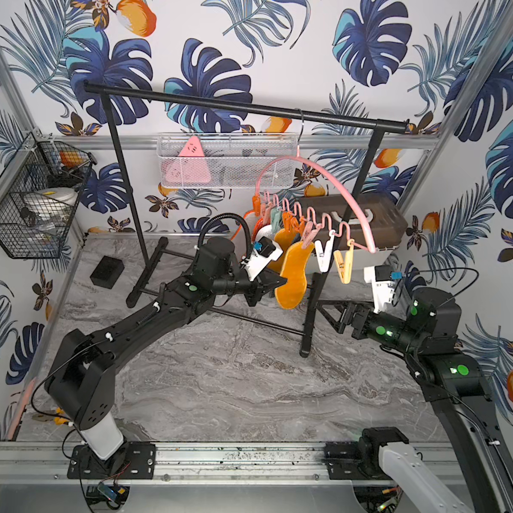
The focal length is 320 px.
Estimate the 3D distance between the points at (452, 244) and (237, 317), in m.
0.659
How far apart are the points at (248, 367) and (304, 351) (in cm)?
17.1
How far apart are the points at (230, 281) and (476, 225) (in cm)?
67.8
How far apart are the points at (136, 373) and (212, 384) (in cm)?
21.6
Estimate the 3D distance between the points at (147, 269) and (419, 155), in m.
0.957
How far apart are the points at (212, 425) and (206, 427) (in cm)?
1.5
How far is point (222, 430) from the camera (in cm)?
81.0
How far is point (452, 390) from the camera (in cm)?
45.7
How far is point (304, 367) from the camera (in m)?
0.915
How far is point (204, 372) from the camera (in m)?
0.903
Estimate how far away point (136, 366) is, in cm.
91.6
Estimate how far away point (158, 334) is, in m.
0.556
